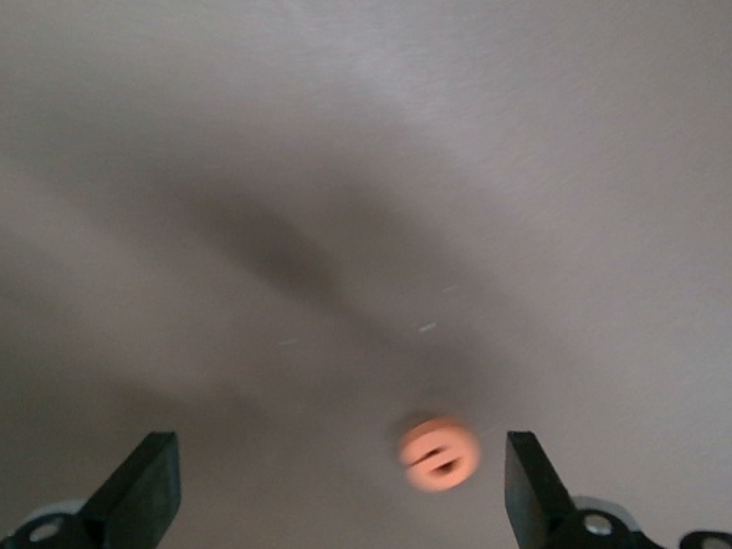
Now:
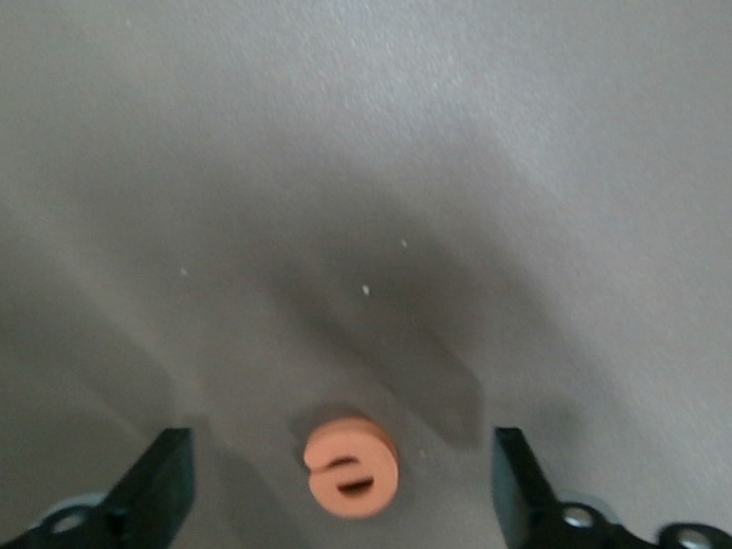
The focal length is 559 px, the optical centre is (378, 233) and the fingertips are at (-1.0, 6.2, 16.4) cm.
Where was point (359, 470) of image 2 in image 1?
[446, 456]
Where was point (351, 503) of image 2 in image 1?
[445, 478]
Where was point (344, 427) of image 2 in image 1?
[429, 428]
